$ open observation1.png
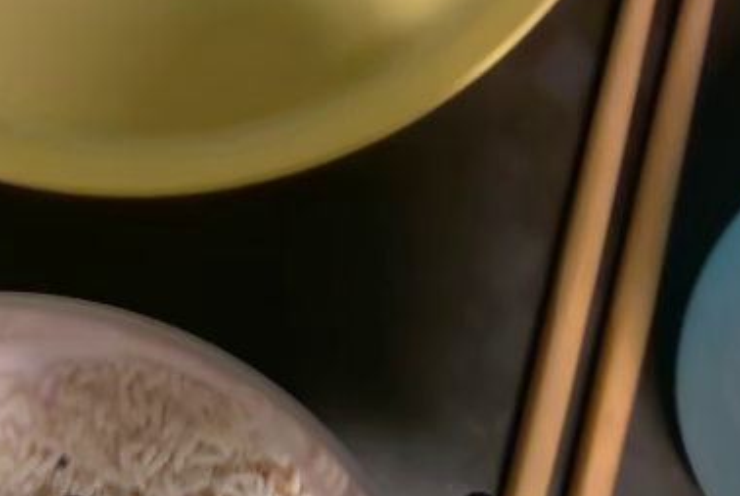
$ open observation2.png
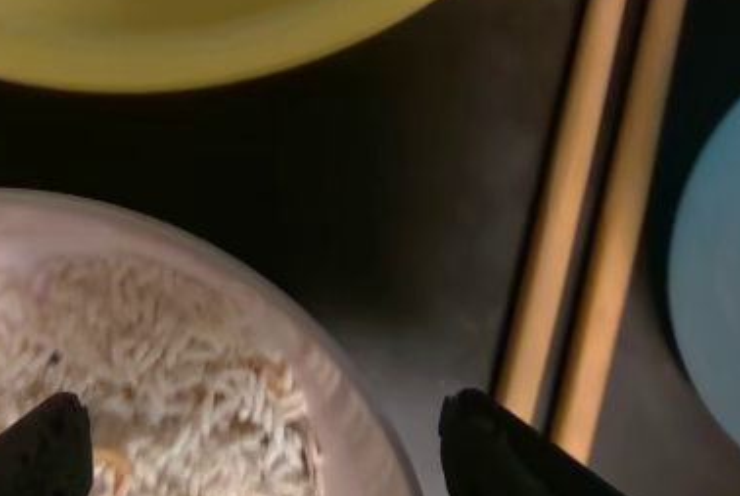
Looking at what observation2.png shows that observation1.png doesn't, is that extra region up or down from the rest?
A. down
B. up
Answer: A.
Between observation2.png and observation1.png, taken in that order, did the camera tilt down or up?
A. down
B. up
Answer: B.
